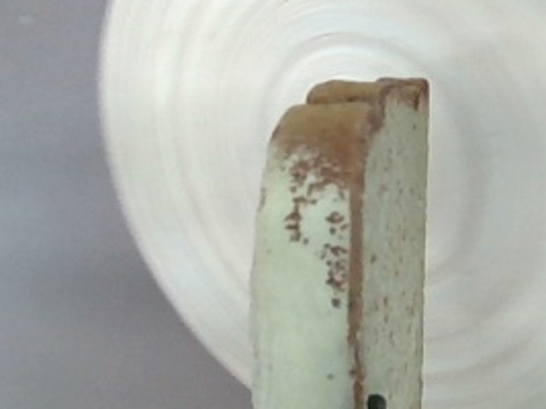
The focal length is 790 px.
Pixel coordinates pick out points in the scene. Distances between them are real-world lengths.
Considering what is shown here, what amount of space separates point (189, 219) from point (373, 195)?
0.330 metres

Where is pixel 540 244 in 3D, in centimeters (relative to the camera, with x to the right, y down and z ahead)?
(11.4, 1.7, 32.7)

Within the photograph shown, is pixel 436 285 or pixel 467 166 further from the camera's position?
pixel 436 285

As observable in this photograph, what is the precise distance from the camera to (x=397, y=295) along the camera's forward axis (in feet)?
0.551

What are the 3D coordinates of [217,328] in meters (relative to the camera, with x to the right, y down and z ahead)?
(-0.030, 0.071, 0.471)

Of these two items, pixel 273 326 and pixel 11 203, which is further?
pixel 11 203

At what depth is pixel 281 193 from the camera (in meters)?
0.123

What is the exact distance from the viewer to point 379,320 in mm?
148

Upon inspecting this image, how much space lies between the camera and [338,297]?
4.78 inches

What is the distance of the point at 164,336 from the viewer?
572 millimetres

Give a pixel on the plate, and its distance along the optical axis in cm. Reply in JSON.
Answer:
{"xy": [514, 209], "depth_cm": 33.0}

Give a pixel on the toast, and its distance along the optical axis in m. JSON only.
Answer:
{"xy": [342, 260], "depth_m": 0.121}

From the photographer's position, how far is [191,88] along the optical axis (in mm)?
422

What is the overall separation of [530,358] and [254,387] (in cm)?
25.3

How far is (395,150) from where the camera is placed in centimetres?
15.3

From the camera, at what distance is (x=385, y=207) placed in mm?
145

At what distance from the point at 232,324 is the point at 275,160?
0.350 metres

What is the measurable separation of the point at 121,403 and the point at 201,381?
10.7 cm

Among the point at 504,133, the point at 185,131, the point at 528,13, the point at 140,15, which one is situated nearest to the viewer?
the point at 528,13
